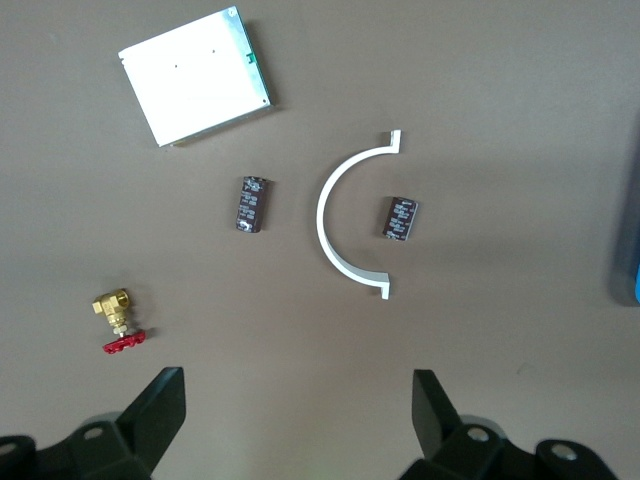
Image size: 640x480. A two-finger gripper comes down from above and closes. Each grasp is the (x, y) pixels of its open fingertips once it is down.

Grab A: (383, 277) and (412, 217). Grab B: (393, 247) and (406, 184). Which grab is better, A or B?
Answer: B

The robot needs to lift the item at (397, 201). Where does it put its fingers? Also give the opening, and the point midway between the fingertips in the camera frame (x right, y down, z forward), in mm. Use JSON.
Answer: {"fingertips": [[379, 211], [418, 222]], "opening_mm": 50, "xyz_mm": [91, -33, 465]}

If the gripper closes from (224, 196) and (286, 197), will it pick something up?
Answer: Yes

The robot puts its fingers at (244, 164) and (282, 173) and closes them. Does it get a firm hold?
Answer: No

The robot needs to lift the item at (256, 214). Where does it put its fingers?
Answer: [[234, 198], [273, 207]]

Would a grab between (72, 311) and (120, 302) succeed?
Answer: No

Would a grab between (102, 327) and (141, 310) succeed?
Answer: Yes

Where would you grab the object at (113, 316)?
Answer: [[94, 295], [146, 343]]

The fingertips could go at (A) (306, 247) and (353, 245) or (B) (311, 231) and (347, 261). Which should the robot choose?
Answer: A

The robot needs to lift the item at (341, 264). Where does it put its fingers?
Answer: [[308, 214], [331, 214]]

